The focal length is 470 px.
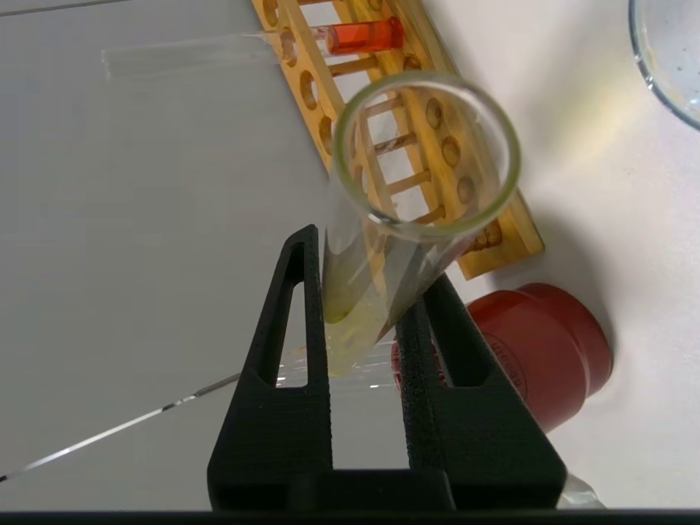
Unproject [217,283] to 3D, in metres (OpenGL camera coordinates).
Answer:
(-0.122, -0.019, -0.423)

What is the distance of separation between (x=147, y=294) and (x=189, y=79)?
0.224 m

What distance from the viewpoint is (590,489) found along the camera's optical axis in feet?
1.012

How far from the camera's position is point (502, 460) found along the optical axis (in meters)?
0.072

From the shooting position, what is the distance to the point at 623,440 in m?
0.274

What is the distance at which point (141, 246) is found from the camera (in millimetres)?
408

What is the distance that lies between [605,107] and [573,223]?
60mm

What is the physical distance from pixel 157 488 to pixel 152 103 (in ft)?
1.145

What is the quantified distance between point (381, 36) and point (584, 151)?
5.46 inches

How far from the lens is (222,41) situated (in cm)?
48.7

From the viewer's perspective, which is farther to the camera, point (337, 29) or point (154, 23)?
point (154, 23)

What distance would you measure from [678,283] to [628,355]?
0.052 metres

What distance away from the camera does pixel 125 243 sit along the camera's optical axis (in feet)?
1.326

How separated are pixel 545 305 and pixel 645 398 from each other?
0.222 ft

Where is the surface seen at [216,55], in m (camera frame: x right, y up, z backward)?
(-0.140, 0.217, -0.481)

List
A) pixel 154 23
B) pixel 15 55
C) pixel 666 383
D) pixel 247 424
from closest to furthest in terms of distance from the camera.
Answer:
1. pixel 247 424
2. pixel 666 383
3. pixel 15 55
4. pixel 154 23

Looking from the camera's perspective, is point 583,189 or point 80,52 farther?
point 80,52

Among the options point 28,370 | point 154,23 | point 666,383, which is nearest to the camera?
point 666,383

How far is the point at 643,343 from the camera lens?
241 mm

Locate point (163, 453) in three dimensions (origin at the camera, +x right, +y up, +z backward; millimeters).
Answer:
(-153, -157, -376)

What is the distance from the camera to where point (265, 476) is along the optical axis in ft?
0.226

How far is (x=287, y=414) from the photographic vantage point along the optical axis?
0.078 metres

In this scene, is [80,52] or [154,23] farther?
[154,23]
